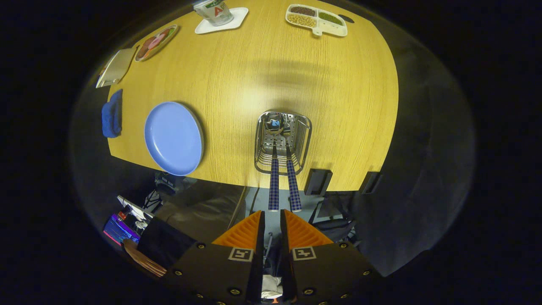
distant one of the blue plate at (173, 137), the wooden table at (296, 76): the blue plate
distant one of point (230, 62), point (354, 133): point (354, 133)
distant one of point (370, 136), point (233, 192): point (233, 192)
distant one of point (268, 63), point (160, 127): point (160, 127)
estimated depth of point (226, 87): 9 inches
